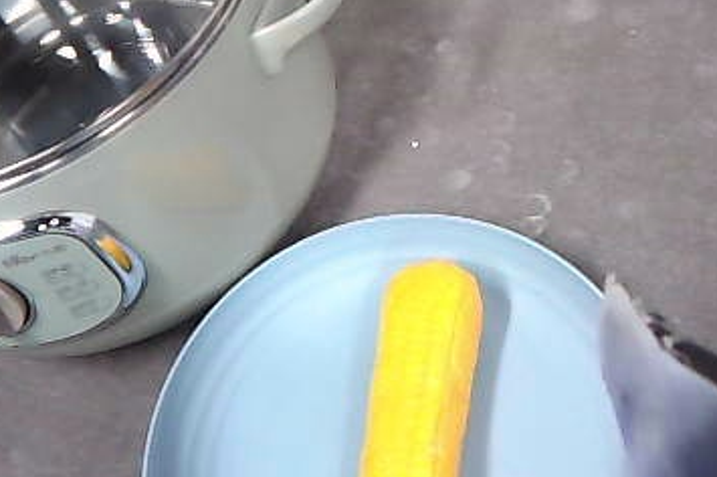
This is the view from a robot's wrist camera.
Query: Is the steamer neither right of the centre nor in the exact middle of the photo?
Result: Yes
Query: Suppose we store range-from-camera for the lid and the corn. Which gets the minimum of the two ranges, the lid or the corn?
Result: The corn
Query: If one person said the steamer is left of the lid and another said the lid is left of the steamer, which claim would be right, the first claim or the second claim?
Result: The second claim
Query: Leaving out the nearer of the corn and the lid to the camera, is the corn the one left?
Result: No
Query: If the corn were moved across to the opposite side of the gripper, which way would it go in the image, right or left?
Result: Left
Query: In a per-half count of items, which half's total, left or right, does the lid not add to?
Result: Right
